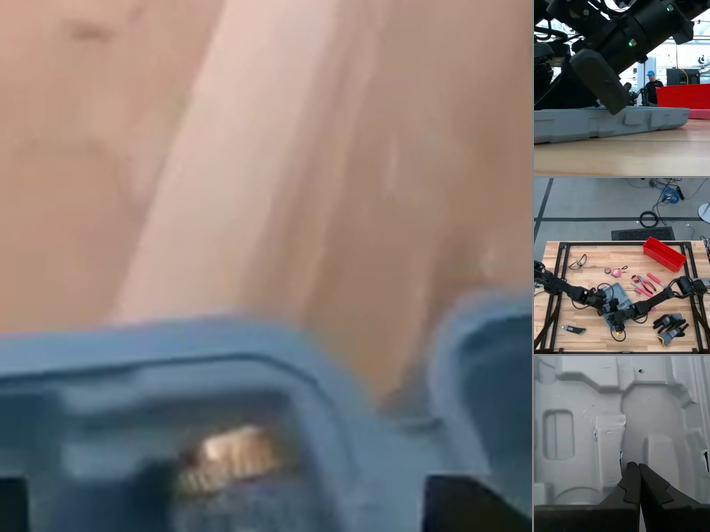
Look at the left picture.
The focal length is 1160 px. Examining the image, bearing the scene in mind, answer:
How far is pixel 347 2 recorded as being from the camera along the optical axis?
0.203 meters

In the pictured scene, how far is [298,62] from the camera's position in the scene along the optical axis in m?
0.190

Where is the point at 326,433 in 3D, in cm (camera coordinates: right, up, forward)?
(0.6, -1.8, 12.7)

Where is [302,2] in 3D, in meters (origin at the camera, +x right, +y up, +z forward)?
(0.005, 0.044, 0.198)

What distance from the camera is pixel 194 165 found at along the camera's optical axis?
16.7 centimetres

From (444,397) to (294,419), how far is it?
2.7cm

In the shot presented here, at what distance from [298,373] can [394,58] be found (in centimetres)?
8.9

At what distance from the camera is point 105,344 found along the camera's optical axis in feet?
0.396

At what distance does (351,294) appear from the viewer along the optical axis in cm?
17.0

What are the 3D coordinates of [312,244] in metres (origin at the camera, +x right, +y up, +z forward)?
(0.006, 0.003, 0.171)

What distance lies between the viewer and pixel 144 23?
0.177m

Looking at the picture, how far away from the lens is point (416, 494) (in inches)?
5.10

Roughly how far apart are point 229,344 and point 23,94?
5.4 centimetres

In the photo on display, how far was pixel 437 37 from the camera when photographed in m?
0.211

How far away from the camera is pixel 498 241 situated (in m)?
0.191

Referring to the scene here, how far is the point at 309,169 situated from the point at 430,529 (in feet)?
0.288
